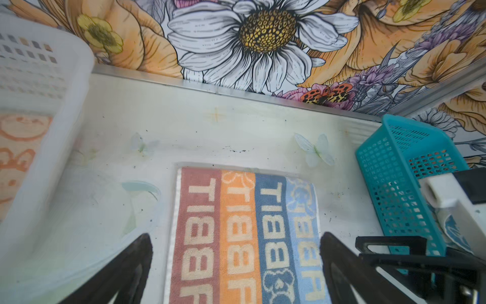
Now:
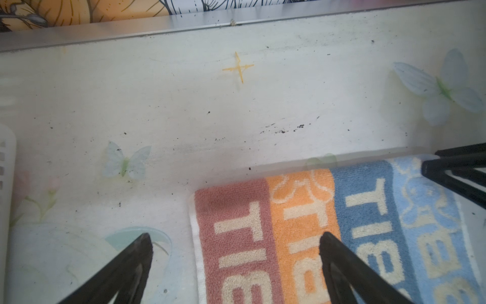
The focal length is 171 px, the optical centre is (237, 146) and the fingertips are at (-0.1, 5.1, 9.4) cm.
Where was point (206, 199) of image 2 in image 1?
[187, 172]
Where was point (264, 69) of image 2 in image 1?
[229, 119]
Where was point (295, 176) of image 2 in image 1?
[236, 171]
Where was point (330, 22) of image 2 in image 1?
[267, 106]
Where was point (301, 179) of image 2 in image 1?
[239, 173]
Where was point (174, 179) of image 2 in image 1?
[170, 161]
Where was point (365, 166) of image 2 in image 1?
[273, 175]
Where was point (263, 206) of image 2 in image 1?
[217, 183]
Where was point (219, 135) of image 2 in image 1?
[199, 144]
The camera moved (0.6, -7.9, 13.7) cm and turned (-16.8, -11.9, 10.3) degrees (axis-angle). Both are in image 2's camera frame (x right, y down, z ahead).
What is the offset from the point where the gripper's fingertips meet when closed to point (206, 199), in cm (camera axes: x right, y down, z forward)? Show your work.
In image 1: (187, 172)
Lens distortion: small
With the camera's turn undone = (187, 172) rotated by (16.8, 11.9, -10.3) degrees = (225, 127)
Disparity in y = 127 - 199 = -72 px
Pixels from centre = 127 - 146 = -19 px
Depth = (focal length * move down - pixels from centre * move ahead) / disparity = (171 * (-7.9) - (-19) * 13.7) / (-72) = (-1350.9 - (-260.3)) / (-72) = -1090.6 / (-72) = 15.1 cm
Right of the camera ≈ -2.7 cm
Down from the camera ≈ 4.4 cm
Offset = (right, down, depth) - fingertips = (-2.7, 4.4, 15.1) - (-0.1, 5.1, 9.4) = (-2.6, -0.7, 5.7) cm
Between the fingers? no
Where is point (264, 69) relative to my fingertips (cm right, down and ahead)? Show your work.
In image 1: (229, 119)
Lens distortion: small
With the camera's turn undone = (229, 119) rotated by (16.8, 11.9, -10.3) degrees = (256, 62)
Disparity in x = 256 - 264 = -8 px, too small to triangulate
Estimated depth ≈ 19.3 cm
Right of the camera ≈ 3.1 cm
Down from the camera ≈ -8.1 cm
Offset = (right, down, depth) - fingertips = (3.1, -8.1, 19.3) - (-0.1, 5.1, 9.4) = (3.2, -13.2, 9.9) cm
Between the fingers? no
